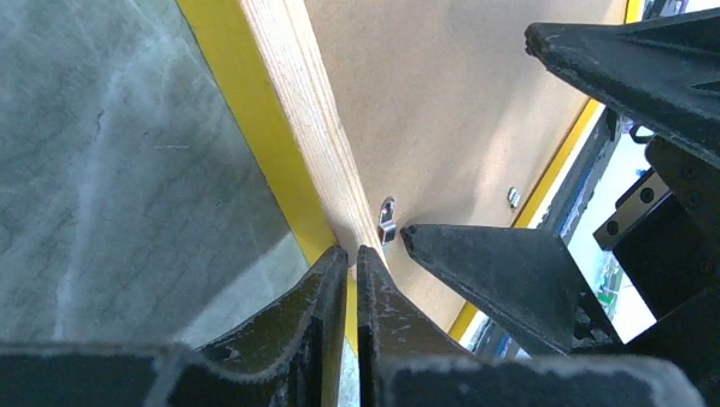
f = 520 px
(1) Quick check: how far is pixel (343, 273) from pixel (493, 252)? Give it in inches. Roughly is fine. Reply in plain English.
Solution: Around 3 inches.
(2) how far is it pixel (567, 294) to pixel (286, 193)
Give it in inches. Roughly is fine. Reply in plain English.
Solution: Approximately 4 inches.
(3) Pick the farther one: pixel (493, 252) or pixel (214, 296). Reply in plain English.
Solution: Farther: pixel (493, 252)
